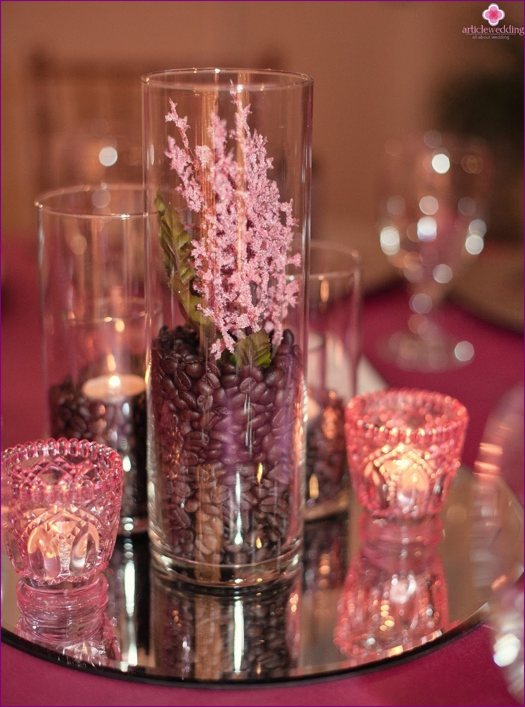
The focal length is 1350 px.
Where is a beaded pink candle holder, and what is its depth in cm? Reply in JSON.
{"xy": [404, 449], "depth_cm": 69.5}
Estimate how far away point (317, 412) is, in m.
0.738
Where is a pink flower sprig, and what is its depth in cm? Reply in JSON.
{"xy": [235, 228], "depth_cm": 61.8}
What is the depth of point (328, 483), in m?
0.739
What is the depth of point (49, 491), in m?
0.623
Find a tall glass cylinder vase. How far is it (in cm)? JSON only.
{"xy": [227, 320], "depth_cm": 62.4}
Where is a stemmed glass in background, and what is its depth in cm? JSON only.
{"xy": [432, 236], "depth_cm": 103.7}
